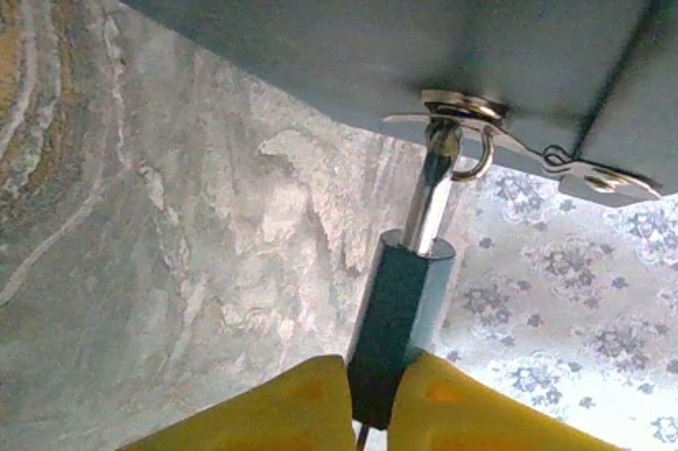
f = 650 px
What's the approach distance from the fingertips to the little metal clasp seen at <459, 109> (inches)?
About 0.5 in.

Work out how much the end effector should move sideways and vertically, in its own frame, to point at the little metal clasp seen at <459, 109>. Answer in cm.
1.3 cm to the right and 4.0 cm up.

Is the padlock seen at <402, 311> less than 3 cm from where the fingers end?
Yes.

